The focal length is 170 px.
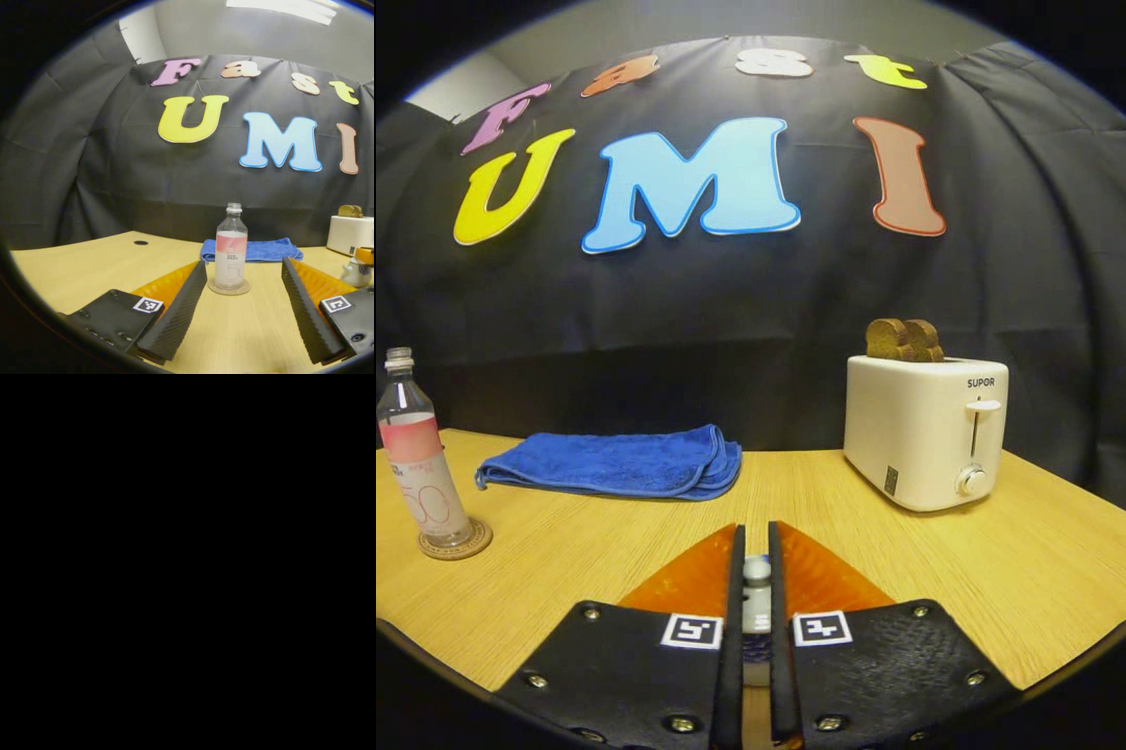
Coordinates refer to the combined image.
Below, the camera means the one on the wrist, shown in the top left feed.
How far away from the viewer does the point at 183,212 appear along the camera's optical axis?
2.224 feet

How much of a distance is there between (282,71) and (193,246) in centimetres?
119.5

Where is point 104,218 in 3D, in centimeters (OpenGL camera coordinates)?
(-43.8, -17.1, -77.2)

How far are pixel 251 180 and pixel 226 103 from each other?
0.45m

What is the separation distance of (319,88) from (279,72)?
276 mm

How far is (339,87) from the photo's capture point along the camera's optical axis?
55.2cm

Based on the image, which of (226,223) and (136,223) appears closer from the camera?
(226,223)

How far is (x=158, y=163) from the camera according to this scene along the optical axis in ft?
2.39

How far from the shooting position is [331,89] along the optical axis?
0.56 metres

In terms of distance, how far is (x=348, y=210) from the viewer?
393 millimetres

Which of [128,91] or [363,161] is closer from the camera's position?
[363,161]

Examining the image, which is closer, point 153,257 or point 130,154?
point 153,257

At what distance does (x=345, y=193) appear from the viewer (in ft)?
1.64

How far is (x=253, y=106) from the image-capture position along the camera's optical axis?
66.6 cm

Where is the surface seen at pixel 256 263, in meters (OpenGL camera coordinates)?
(0.196, -0.271, -0.430)

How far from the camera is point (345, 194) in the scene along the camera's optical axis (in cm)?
49.7

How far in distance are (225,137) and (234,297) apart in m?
0.65
